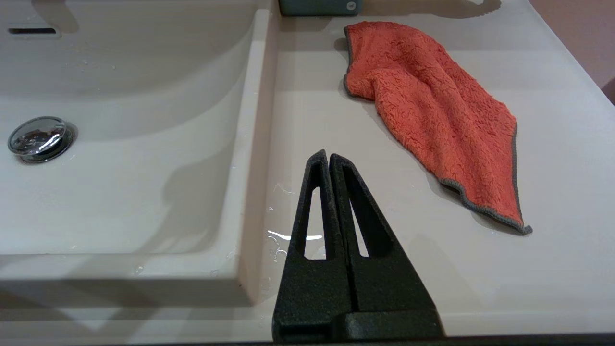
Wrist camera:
> Determine whether the spot at pixel [434, 151] is positioned at a distance of less than 5 inches from the camera.
nope
> What is the distance between the camera and the spot at pixel [413, 210]? Measure in inches. Round it.
approx. 10 inches
> I need to know which is nearer the camera, the spot at pixel [507, 108] or the spot at pixel [259, 261].
the spot at pixel [259, 261]
> Estimate, in the real 3D scene, the distance from the spot at pixel [259, 261] to the spot at pixel [578, 327]. Measure in inches. Round it.
approx. 9 inches
